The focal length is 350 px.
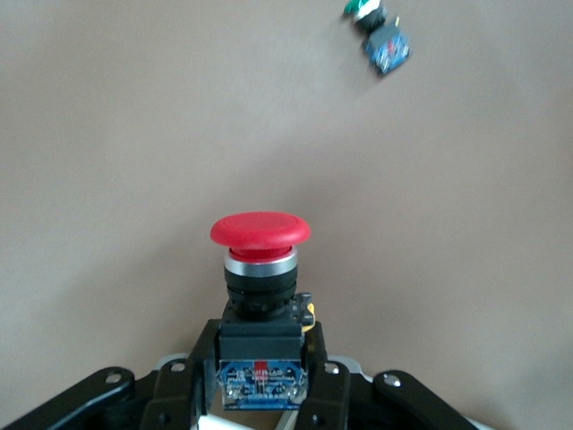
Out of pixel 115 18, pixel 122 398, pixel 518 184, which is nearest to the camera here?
pixel 122 398

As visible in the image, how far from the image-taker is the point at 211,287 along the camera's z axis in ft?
1.394

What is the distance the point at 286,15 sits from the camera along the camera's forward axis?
1.186 ft

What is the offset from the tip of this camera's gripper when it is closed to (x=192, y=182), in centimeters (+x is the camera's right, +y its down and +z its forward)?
(-9.9, -9.9, 23.3)

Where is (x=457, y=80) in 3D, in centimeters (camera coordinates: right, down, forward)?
(18.7, -15.1, 38.2)

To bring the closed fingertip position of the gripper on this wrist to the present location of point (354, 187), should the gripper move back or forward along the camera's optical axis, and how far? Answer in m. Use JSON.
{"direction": "forward", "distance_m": 0.240}

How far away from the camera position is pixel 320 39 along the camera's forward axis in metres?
0.368

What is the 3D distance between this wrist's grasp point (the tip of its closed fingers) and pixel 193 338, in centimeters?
31.1

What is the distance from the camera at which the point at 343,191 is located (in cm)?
40.5

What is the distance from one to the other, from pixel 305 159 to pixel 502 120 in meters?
0.230

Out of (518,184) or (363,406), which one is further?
(518,184)

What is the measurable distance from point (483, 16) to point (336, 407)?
0.430 metres

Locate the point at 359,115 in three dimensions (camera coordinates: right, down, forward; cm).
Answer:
(7.9, -11.3, 38.6)

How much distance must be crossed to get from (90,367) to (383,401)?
46.3cm

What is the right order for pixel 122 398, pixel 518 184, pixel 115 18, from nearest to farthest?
pixel 122 398 → pixel 115 18 → pixel 518 184

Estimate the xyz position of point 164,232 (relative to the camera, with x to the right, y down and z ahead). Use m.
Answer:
(-0.147, 0.019, 0.408)

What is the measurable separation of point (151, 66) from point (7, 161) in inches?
7.69

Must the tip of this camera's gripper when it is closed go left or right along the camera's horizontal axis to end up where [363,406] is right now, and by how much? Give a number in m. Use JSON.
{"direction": "right", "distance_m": 0.034}

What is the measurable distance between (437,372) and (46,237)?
20.58 inches

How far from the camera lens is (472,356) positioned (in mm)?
459

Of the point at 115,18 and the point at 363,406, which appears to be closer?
the point at 363,406

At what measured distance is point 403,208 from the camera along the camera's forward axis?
16.21 inches

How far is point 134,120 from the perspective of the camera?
37.9cm

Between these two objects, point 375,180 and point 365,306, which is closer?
point 375,180

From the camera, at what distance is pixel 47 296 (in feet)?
1.378

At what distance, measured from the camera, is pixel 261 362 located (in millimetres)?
135

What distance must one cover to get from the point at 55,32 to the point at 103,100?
79mm
